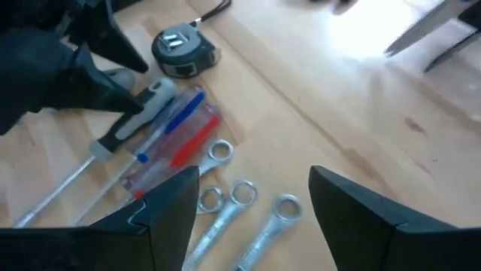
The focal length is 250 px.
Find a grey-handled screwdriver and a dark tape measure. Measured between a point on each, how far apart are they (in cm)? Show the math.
Grey-handled screwdriver: at (155, 96), depth ≈ 23.5 cm
Dark tape measure: at (186, 53), depth ≈ 25.7 cm
Gap in the image plane ≈ 5.4 cm
Depth gap = 25.7 - 23.5 = 2.2 cm
Straight-line distance = sqrt(gap in the image plane^2 + depth gap^2) = sqrt(5.4^2 + 2.2^2) = 5.8 cm
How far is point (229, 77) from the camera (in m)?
0.27
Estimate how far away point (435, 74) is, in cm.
25.1
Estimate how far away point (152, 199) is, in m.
0.07
